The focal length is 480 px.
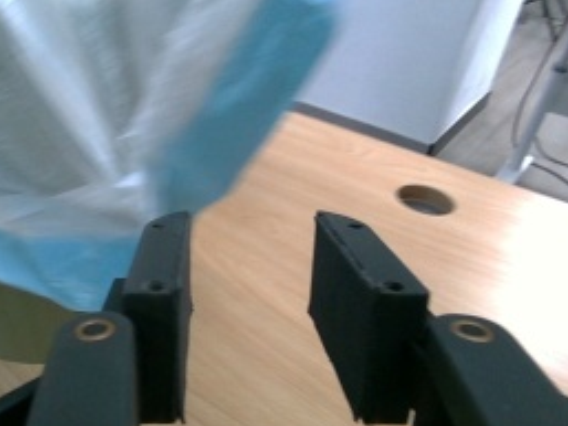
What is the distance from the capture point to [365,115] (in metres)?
1.924

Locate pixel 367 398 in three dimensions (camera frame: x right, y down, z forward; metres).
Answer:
(0.014, 0.031, 0.081)

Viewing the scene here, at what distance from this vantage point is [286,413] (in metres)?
0.249

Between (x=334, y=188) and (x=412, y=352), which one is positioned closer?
(x=412, y=352)

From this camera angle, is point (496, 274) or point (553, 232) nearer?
point (496, 274)

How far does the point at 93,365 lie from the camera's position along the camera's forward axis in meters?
0.057

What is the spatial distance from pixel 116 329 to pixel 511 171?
6.259 ft

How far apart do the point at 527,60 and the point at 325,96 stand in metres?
1.708

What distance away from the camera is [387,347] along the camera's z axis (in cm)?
7.8

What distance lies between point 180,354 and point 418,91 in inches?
72.50

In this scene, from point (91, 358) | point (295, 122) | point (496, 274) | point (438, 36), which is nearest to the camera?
point (91, 358)

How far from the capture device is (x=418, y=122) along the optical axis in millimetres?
1848

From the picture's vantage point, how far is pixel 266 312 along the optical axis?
12.02 inches

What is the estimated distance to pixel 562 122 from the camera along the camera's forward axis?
233.2 centimetres

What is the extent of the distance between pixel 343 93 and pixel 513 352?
193.0 centimetres

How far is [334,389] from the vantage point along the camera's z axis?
26.6 centimetres

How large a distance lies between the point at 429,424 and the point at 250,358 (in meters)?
0.209

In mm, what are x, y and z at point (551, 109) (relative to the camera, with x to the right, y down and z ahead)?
(854, -335, 1706)

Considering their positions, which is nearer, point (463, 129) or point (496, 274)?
point (496, 274)

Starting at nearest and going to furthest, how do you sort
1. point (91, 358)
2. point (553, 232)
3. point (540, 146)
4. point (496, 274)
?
point (91, 358) < point (496, 274) < point (553, 232) < point (540, 146)

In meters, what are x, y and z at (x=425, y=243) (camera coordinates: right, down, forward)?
(0.107, 0.024, 0.390)

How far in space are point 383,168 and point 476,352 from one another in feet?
1.401

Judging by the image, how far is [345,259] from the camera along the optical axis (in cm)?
8.6
